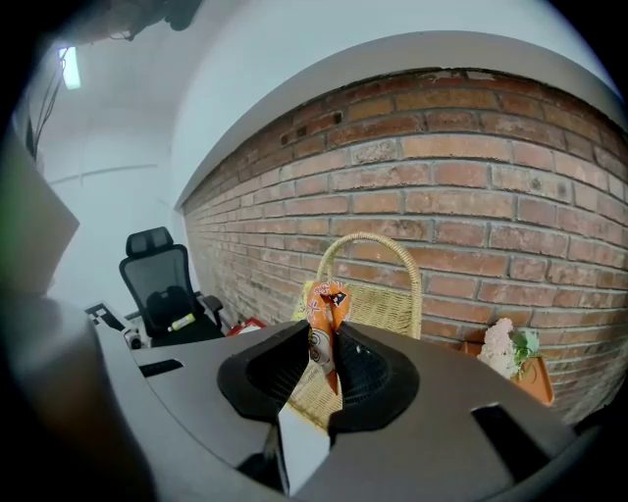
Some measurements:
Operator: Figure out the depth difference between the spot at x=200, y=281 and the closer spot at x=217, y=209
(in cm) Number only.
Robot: 93.2
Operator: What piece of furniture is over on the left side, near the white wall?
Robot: A black office chair
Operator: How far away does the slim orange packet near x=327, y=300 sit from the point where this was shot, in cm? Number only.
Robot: 10.2
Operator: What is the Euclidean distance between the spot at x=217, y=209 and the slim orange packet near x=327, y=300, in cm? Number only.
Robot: 103.8
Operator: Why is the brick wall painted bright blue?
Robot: It isn't blue; the bricks are reddish-brown.
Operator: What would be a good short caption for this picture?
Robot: Gripper holding a snack packet by a wicker basket
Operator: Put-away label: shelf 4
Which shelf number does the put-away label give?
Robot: The label gives shelf 4.
